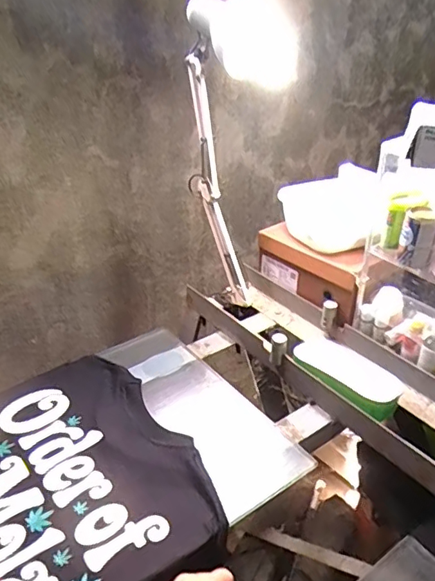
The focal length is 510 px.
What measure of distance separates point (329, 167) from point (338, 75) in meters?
0.299

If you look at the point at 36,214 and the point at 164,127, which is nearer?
the point at 36,214

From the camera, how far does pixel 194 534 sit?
62.0 cm

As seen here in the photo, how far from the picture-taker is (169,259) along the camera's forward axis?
4.821 ft

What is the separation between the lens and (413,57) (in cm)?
189.2

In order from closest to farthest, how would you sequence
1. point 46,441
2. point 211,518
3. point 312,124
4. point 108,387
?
point 211,518, point 46,441, point 108,387, point 312,124

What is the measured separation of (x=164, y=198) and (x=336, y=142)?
2.397 ft

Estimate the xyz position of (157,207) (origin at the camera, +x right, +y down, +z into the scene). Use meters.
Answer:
(-0.162, -0.224, 1.380)

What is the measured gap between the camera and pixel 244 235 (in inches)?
65.16

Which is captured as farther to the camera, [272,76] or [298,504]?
[298,504]

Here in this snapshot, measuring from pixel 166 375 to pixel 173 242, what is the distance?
63.5 cm

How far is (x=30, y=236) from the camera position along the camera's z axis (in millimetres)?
1190

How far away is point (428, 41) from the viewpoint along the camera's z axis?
1.898 metres

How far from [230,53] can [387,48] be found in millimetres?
1134

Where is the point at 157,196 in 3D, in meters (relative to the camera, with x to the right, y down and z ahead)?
(-0.161, -0.250, 1.371)

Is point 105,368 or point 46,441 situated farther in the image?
point 105,368

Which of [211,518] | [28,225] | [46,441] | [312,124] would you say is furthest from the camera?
[312,124]

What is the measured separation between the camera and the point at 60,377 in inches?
34.11

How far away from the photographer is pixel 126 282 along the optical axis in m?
1.405

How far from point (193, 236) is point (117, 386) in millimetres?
727

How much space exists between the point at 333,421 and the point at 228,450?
0.582 ft

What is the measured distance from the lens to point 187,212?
146.0 centimetres

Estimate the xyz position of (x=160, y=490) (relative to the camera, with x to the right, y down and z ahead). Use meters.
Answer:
(-0.075, 0.263, 0.668)
